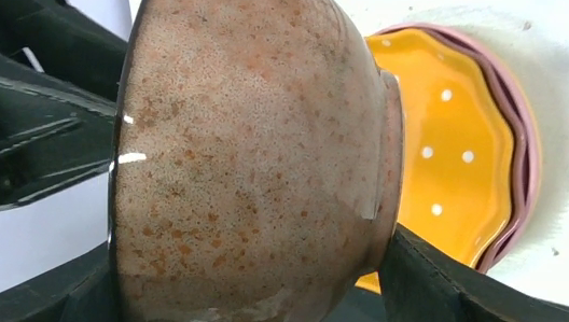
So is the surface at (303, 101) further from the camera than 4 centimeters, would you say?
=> yes
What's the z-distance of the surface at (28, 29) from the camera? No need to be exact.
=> That's 22 centimeters.
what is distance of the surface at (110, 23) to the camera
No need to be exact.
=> Close to 77 centimeters.
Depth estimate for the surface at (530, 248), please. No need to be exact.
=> 34 centimeters.
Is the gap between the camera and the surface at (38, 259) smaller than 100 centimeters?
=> yes
